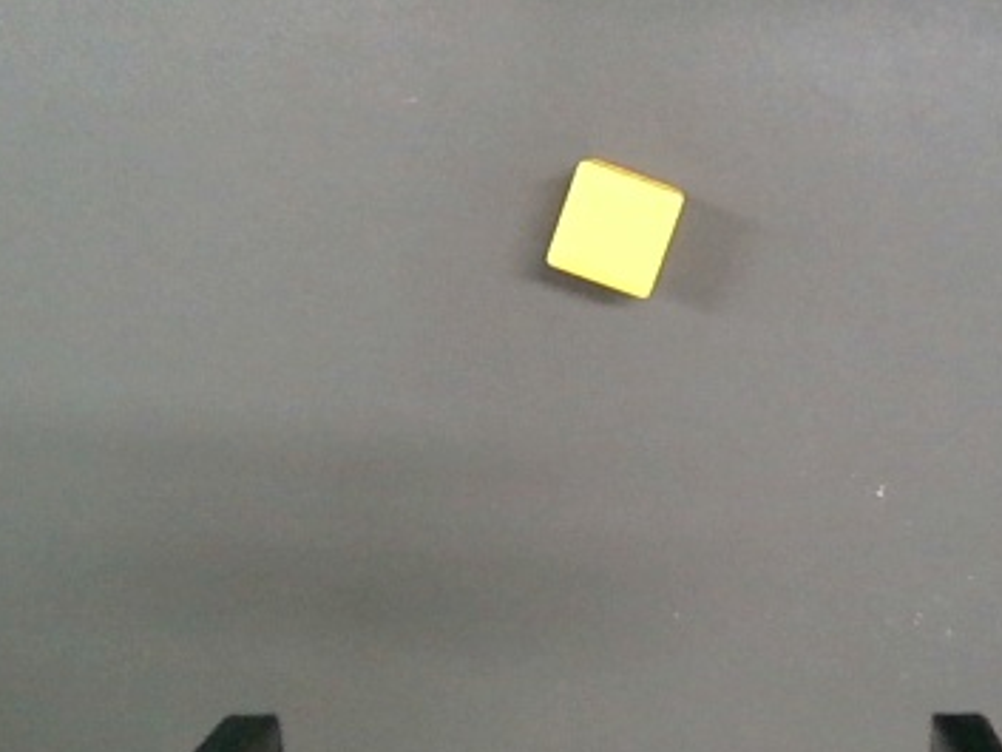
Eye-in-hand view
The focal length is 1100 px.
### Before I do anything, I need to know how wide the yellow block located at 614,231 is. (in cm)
5.1 centimetres

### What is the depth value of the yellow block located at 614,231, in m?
0.500 metres

